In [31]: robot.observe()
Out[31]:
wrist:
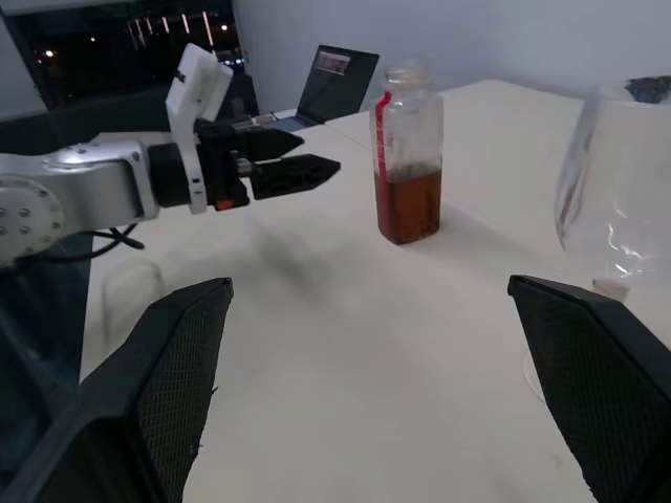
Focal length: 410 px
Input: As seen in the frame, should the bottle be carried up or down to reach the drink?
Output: down
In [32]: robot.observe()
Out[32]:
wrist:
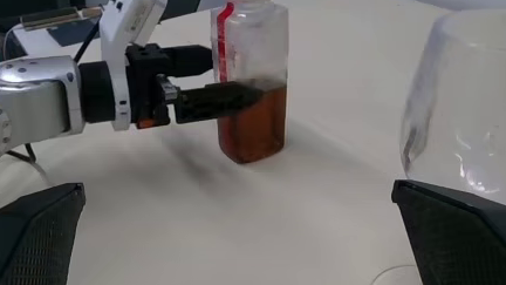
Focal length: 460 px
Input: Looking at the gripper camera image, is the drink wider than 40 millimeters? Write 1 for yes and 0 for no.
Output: 1
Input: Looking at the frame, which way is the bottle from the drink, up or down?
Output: up
